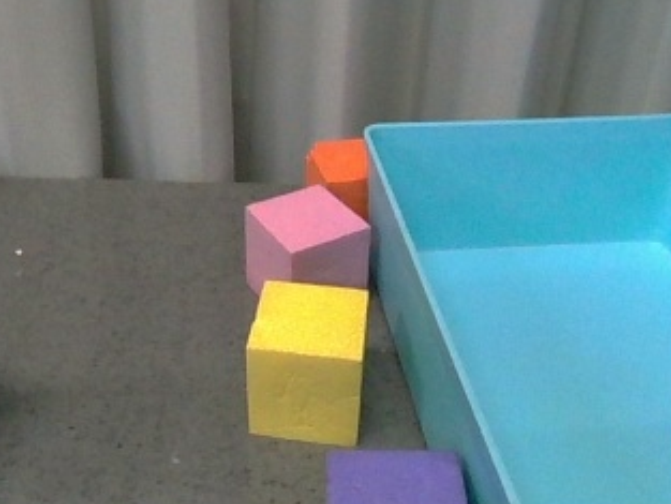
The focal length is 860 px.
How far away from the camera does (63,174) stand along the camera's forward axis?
695 millimetres

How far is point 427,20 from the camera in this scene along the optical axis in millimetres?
700

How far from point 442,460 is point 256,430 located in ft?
0.408

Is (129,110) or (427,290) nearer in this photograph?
(427,290)

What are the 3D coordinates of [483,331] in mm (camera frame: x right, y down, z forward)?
(91, 49, 550)

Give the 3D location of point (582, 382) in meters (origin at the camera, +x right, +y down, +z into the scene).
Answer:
(0.142, 0.075, 0.517)

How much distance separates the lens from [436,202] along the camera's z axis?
1.990 ft

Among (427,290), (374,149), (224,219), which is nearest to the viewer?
(427,290)

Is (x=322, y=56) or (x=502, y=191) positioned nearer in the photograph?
(x=502, y=191)

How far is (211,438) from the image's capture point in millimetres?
465

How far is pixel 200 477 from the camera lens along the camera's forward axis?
44.2 centimetres

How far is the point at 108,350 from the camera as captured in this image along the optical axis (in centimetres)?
51.9

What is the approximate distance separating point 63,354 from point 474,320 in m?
0.259

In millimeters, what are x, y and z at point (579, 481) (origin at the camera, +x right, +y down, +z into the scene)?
(123, 116, 456)

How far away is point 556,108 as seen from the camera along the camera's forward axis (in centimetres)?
73.2

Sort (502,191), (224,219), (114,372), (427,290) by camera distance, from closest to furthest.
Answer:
(427,290), (114,372), (502,191), (224,219)

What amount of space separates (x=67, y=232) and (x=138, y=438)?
0.219 metres

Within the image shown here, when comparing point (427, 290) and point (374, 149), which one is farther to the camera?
point (374, 149)

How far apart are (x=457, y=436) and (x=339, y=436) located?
92 millimetres

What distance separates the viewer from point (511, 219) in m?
0.623

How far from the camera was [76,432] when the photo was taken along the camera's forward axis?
0.461 meters

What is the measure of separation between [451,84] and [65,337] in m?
0.380

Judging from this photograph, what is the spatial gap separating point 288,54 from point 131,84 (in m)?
0.130
